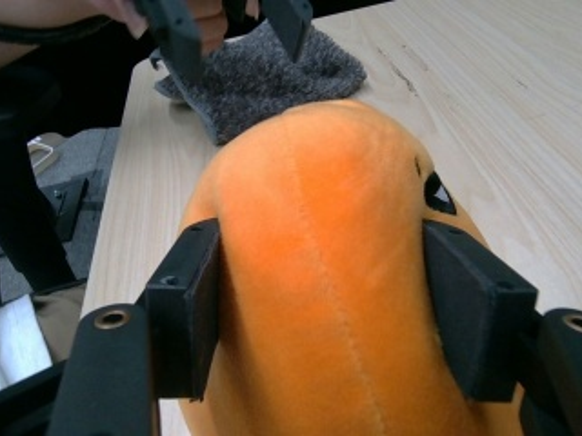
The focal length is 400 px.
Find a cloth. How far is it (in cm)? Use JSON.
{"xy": [253, 84], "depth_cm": 32.7}
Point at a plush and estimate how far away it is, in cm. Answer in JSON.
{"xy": [321, 188], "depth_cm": 7.7}
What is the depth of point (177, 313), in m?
0.067
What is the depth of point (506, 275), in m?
0.069
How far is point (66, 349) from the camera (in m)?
0.308
